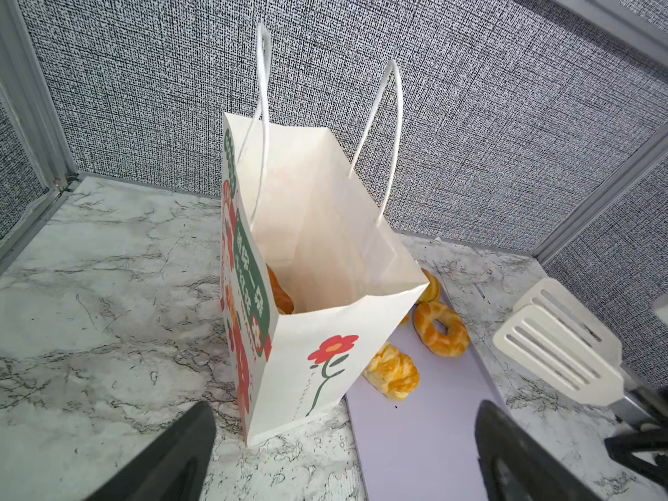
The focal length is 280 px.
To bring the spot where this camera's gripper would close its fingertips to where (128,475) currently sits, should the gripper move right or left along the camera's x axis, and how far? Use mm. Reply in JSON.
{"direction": "left", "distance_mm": 50}

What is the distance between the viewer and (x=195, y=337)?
37.8 cm

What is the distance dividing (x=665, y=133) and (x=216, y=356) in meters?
0.992

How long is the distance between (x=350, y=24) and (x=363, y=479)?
59.8 cm

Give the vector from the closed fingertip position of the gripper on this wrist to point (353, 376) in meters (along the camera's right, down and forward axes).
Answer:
(0.018, 0.066, 0.183)

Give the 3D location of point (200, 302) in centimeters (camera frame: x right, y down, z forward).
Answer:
(-19.6, 7.2, 41.3)

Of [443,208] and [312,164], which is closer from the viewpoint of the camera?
[312,164]

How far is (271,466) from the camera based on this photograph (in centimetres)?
31.1

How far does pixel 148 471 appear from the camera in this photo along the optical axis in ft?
0.222

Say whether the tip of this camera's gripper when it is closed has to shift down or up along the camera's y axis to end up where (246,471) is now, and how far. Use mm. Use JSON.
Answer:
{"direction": "down", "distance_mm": 174}

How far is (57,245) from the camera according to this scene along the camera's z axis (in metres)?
0.408

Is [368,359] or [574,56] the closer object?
[368,359]

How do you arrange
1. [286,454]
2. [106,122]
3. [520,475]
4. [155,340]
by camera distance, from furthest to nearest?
[106,122] > [155,340] > [286,454] > [520,475]

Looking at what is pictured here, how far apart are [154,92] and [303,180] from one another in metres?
0.341

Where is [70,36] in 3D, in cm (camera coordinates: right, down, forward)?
(-37.8, -28.8, 41.5)

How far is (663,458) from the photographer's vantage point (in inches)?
7.72

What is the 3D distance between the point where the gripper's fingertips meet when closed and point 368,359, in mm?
171

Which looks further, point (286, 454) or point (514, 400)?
point (514, 400)

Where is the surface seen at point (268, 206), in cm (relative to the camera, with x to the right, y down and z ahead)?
(-7.9, -5.1, 34.6)

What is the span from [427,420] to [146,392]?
0.365 m

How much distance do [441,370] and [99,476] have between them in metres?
0.446

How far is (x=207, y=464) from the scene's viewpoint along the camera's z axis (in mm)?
93

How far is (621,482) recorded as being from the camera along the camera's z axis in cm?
42.2

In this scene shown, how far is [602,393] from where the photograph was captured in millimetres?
208

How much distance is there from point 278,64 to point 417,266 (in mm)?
431

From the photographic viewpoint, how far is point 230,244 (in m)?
0.256

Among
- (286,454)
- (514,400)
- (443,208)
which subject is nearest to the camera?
(286,454)
